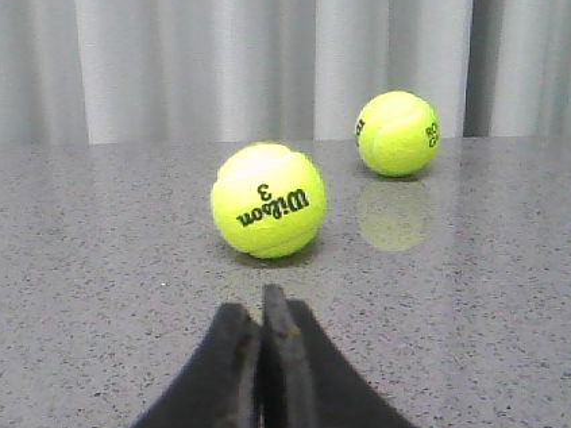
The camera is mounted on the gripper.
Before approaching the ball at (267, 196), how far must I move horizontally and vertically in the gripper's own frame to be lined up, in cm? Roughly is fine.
1 cm right, then 5 cm down

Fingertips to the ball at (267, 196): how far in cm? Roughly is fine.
roughly 24 cm

